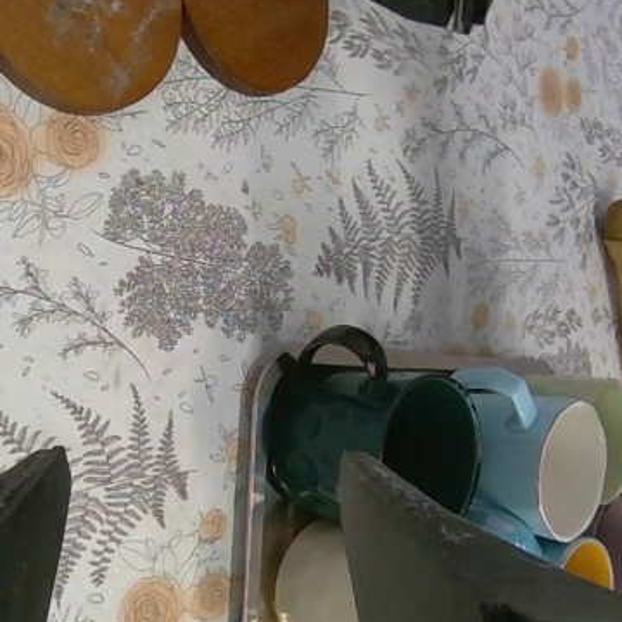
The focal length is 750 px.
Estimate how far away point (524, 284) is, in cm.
60.1
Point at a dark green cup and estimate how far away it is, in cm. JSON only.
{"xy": [332, 425], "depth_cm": 39.1}
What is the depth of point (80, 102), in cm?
33.2
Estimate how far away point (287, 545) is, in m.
0.440
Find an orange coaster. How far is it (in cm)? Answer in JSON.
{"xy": [254, 4], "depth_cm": 39.0}
